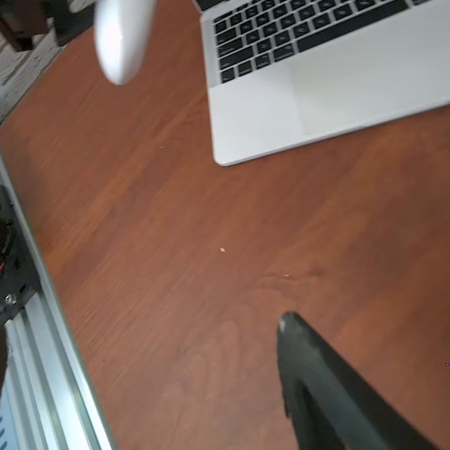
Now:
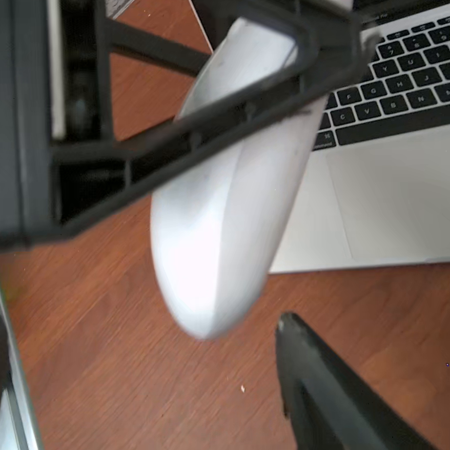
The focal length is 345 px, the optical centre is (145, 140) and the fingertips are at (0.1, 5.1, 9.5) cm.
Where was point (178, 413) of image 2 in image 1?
[172, 278]
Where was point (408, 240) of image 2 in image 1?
[347, 111]
